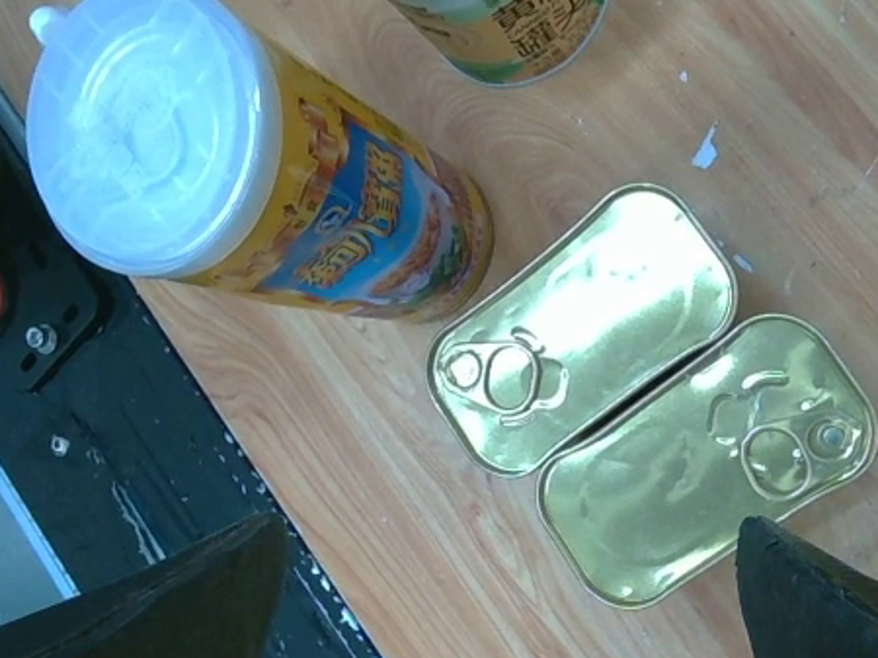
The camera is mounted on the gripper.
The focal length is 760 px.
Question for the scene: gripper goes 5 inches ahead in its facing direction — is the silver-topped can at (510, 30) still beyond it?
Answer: Yes
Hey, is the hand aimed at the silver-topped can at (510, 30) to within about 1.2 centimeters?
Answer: No
